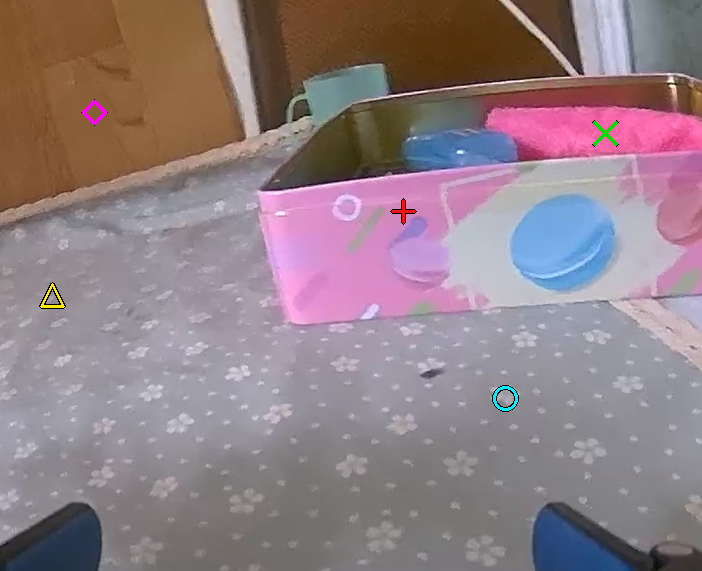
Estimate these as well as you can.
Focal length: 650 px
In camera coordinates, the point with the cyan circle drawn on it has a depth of 0.24 meters.
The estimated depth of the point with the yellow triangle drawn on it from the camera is 0.46 meters.
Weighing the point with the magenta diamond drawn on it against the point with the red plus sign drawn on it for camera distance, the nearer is the point with the red plus sign drawn on it.
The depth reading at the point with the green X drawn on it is 0.43 meters.
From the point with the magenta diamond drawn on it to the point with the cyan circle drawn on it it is 0.50 meters.
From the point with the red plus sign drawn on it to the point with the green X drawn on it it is 0.23 meters.
